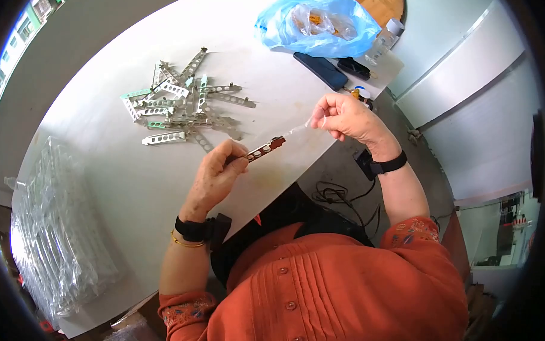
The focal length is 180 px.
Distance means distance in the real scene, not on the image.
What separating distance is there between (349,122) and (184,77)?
0.404m

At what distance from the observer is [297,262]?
257 mm

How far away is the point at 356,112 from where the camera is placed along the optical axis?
0.883 feet

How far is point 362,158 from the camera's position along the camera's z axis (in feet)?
1.112

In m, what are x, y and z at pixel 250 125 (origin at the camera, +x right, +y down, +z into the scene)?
(-0.049, -0.099, 0.396)

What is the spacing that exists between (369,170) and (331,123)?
0.429ft

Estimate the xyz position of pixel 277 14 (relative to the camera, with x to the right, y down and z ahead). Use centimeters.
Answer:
(2.2, -45.3, 39.7)

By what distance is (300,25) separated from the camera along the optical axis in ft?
1.445

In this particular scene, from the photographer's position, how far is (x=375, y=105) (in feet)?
4.649

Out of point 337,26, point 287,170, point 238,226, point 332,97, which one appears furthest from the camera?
point 337,26

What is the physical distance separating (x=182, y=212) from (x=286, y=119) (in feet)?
0.961

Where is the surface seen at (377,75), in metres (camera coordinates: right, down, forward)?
(0.362, -0.312, 0.485)

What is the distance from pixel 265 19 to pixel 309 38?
0.472 feet

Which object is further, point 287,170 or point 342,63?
point 342,63

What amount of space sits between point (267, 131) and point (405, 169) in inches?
11.60

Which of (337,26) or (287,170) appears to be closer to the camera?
(287,170)

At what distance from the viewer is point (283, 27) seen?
0.419 meters

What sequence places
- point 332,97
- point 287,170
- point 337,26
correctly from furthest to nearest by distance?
1. point 337,26
2. point 287,170
3. point 332,97

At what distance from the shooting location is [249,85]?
41.7 centimetres

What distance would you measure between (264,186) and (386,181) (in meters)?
0.243

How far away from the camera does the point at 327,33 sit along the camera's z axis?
35.9 cm

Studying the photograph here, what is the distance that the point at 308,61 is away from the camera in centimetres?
45.4

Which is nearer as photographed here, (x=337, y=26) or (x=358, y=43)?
(x=358, y=43)
